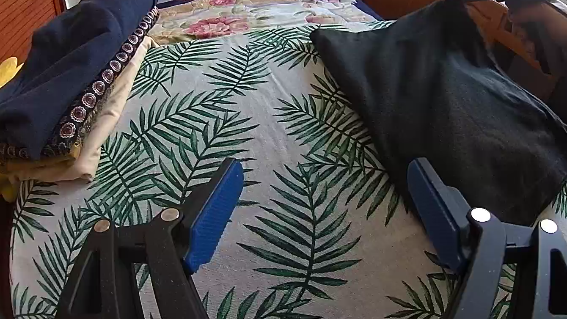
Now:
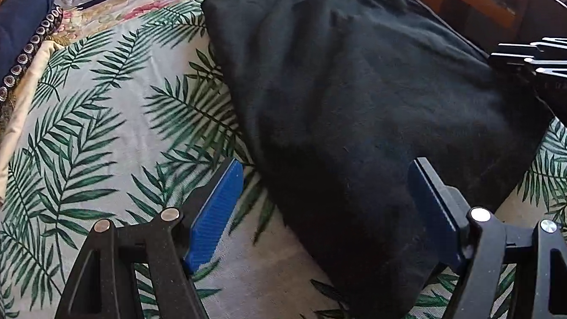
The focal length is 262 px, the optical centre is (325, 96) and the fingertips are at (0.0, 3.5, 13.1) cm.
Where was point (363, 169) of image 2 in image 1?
[463, 174]
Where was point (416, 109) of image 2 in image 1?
[490, 138]
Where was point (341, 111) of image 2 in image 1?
[446, 134]
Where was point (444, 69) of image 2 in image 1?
[506, 110]
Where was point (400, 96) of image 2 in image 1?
[480, 127]
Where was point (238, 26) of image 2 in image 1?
[353, 60]
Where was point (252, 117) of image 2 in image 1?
[382, 134]
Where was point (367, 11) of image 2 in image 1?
[451, 55]
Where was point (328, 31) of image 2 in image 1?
[425, 70]
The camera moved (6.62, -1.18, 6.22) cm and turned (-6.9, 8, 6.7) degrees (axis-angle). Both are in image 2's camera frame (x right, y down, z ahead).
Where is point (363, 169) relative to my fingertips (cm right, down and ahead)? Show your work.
In image 1: (463, 174)
Lens distortion: too large to triangulate
Estimated depth ≈ 13.7 cm
Right of the camera ≈ 2.0 cm
Down from the camera ≈ 4.0 cm
Offset = (right, down, depth) - fingertips = (2.0, 4.0, 13.7) - (0.0, 3.5, 13.1) = (2.0, 0.5, 0.6) cm
Between the fingers? maybe
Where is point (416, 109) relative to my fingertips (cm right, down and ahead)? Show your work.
In image 1: (490, 138)
Lens distortion: too large to triangulate
Estimated depth ≈ 17.5 cm
Right of the camera ≈ 6.3 cm
Down from the camera ≈ 0.9 cm
Offset = (right, down, depth) - fingertips = (6.3, 0.9, 17.5) - (0.0, 3.5, 13.1) = (6.3, -2.6, 4.4) cm
Between the fingers? no
